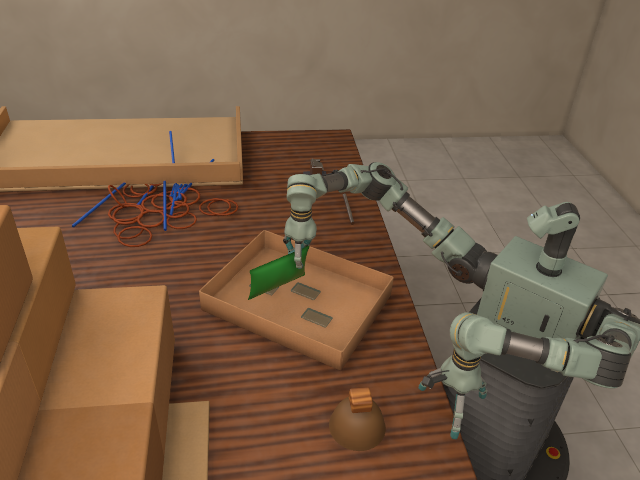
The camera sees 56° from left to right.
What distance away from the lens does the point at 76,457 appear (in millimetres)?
1213

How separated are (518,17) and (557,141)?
1.032 metres

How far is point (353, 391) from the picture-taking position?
150.8 cm

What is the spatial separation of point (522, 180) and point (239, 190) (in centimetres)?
236.7

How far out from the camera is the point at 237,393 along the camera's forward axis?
164.3cm

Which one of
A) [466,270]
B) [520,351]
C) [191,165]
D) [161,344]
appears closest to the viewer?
[520,351]

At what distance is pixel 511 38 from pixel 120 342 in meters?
3.622

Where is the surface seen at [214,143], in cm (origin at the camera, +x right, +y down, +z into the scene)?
(-48.3, -44.2, 274.0)

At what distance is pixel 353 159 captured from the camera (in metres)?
2.713

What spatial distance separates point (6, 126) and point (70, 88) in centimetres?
128.5

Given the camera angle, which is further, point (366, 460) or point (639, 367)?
point (639, 367)

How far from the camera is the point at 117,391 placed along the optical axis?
1.348 m

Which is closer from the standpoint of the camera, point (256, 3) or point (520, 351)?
point (520, 351)

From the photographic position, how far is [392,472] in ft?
4.830

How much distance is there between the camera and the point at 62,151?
262.2 cm

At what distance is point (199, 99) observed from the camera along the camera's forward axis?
412.0 cm

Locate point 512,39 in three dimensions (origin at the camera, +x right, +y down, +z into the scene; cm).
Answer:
(133.3, -138.8, 414.1)

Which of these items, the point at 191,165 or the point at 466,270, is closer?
the point at 466,270

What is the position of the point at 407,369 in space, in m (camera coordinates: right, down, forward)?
(0.254, 0.376, 1.737)

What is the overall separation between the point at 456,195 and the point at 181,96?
197.2cm

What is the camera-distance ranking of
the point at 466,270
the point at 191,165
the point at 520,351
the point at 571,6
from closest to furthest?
the point at 520,351, the point at 466,270, the point at 191,165, the point at 571,6

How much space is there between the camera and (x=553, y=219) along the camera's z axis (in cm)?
151.6

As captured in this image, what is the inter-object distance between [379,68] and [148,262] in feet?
8.633
